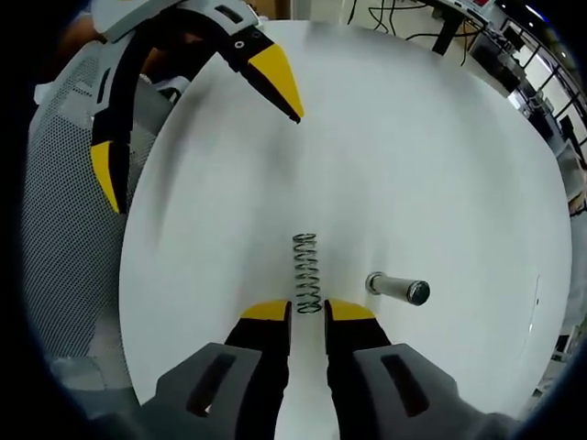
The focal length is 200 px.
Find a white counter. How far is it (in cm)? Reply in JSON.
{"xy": [440, 165], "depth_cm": 15.0}
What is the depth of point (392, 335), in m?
0.114
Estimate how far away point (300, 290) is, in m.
0.124
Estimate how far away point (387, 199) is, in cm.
14.1
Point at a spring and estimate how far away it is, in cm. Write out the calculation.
Location: (307, 271)
Endpoints: (294, 274), (317, 273)
Size in pixels = sqrt((317 - 294)**2 + (274 - 273)**2) = 23 px
Real size ~ 1.5 cm
Depth = focal length * real size / size in pixels = 200 * 1.5 / 23 = 13.0 cm
